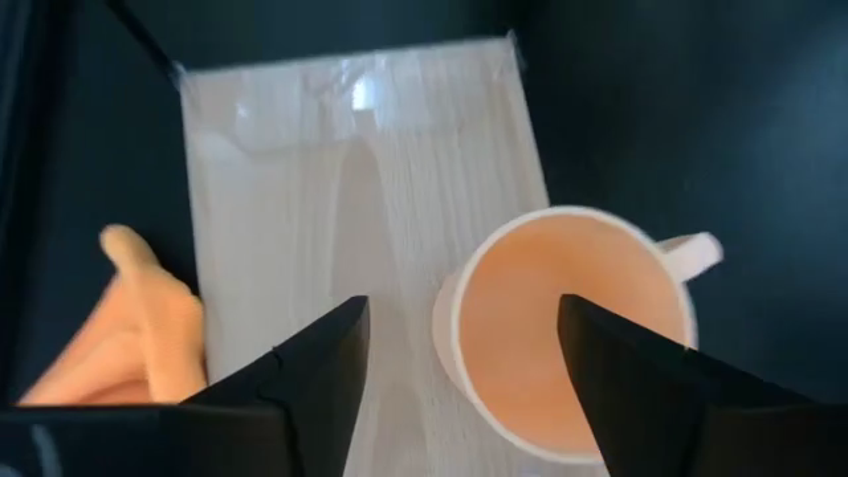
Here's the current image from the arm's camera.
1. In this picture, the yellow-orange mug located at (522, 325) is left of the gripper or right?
right
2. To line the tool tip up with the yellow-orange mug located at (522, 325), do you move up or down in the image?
down
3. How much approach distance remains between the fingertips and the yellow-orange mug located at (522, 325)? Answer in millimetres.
about 109 mm
